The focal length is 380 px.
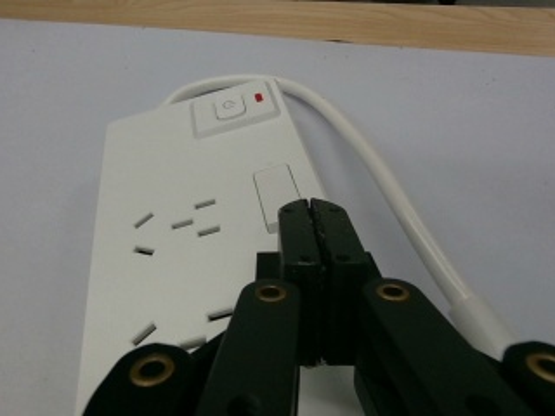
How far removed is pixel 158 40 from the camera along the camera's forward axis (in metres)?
0.279

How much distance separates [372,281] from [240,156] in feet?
0.293

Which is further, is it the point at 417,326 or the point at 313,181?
the point at 313,181

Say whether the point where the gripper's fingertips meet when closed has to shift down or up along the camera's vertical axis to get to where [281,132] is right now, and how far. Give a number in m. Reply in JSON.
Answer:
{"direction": "up", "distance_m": 0.037}

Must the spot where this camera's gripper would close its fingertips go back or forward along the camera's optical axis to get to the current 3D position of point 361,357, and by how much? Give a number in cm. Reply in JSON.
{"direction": "back", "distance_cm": 3.8}

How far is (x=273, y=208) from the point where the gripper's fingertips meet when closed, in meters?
0.020

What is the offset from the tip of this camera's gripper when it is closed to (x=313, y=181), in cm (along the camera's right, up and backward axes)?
(0.4, 1.6, -2.2)

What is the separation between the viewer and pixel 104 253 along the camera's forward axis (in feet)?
0.427

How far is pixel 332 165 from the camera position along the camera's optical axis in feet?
0.562

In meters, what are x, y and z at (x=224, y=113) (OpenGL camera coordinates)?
(-0.023, 0.041, -0.165)

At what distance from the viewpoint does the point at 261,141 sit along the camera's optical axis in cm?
15.3

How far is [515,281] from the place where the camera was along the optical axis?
0.125 meters

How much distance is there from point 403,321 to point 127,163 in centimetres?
13.3

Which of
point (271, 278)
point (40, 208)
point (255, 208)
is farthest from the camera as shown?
point (40, 208)

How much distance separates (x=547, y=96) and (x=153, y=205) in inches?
7.28

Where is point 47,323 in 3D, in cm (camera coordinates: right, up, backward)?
(-8.9, -4.5, -14.5)

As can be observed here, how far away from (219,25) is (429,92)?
0.211m

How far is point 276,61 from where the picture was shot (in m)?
0.234

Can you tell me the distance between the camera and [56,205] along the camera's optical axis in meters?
0.186

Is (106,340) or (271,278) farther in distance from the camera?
(106,340)

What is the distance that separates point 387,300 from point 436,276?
4.7 cm

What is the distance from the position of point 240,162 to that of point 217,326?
6.7cm

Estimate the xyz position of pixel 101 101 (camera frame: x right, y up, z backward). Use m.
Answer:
(-0.113, 0.068, -0.240)

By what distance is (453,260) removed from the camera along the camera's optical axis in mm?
134

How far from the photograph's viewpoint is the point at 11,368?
5.35 inches

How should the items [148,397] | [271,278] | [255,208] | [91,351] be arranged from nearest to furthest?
[148,397], [271,278], [91,351], [255,208]

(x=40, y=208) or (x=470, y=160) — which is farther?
(x=40, y=208)
